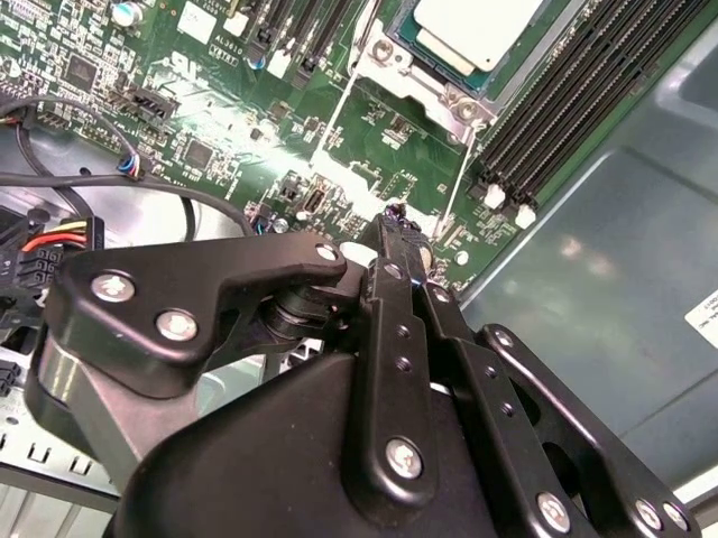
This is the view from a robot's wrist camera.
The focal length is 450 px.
How big is the depth gap between point x=211, y=185 and point x=663, y=210, in m? Number only. 0.054
How big is the depth gap between point x=573, y=76 and point x=163, y=335, in m? Number only. 0.131
How big is the depth gap between point x=714, y=173 and point x=416, y=429, in m? Number only. 0.088
How big is the depth gap between the cpu cover at x=456, y=102 and point x=590, y=515, in m? Number only. 0.114
